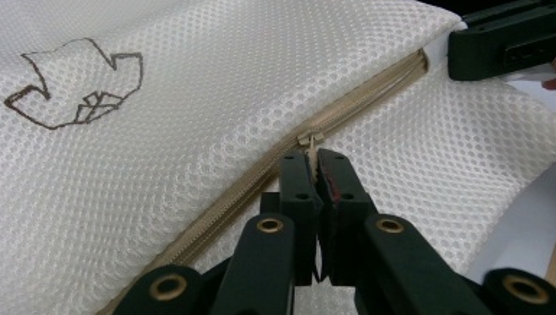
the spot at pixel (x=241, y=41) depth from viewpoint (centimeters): 17.6
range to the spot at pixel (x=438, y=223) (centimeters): 10.8
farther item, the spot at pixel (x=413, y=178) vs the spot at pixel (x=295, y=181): spot at pixel (x=413, y=178)
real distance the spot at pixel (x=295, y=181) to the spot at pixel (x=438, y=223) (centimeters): 6.0
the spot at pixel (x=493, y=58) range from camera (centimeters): 13.4
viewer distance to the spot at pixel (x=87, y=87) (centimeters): 16.1
